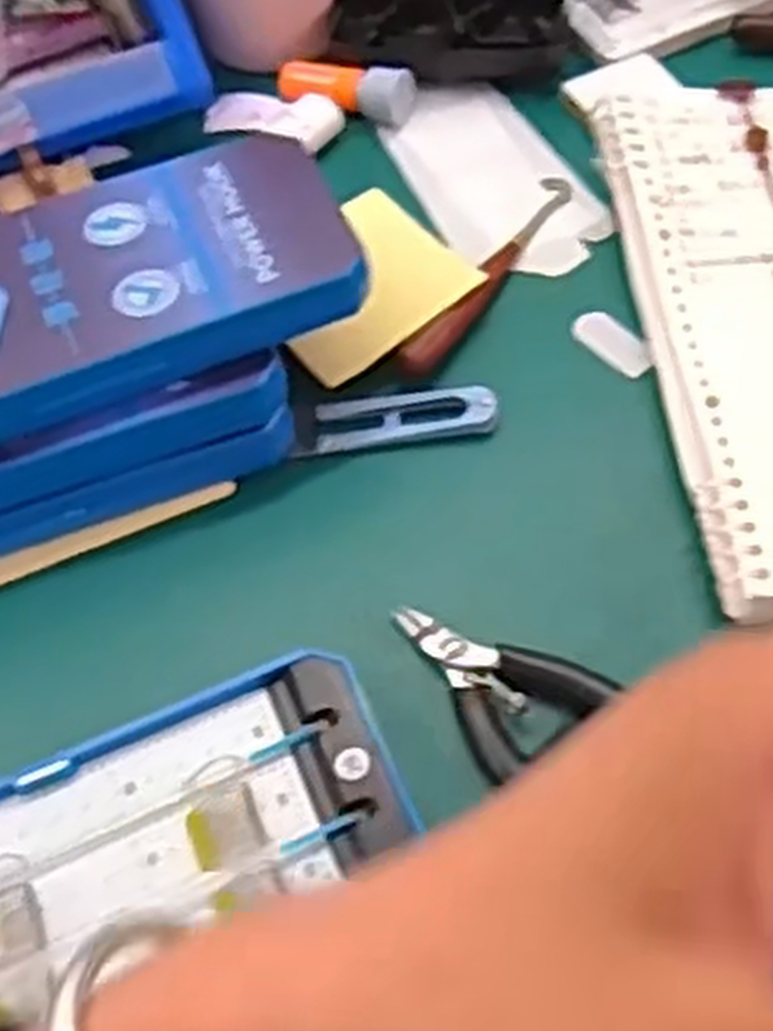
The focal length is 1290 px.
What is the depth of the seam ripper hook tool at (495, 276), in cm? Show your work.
Edges: (571, 187), (404, 376)
Physical size parallel to the image plane ≈ 10.6 cm
Apparent size = √((571 - 404)² + (376 - 187)²) = 252 px
Depth = focal length × physical size / apparent size = 1290 × 10.6 / 252 = 54.3 cm
